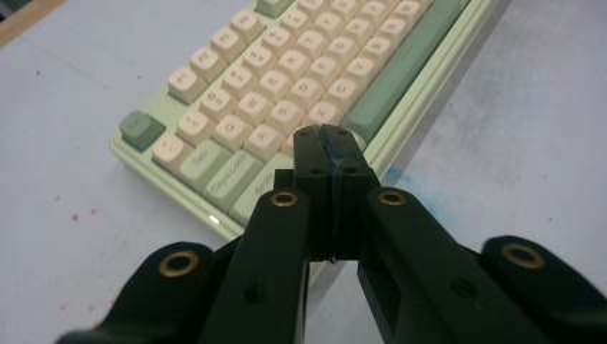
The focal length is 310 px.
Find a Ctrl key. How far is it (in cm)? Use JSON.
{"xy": [142, 129], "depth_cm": 17.0}
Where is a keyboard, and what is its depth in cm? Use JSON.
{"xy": [344, 63], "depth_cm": 18.3}
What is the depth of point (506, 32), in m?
0.210
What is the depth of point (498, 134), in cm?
17.6
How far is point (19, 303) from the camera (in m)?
0.172
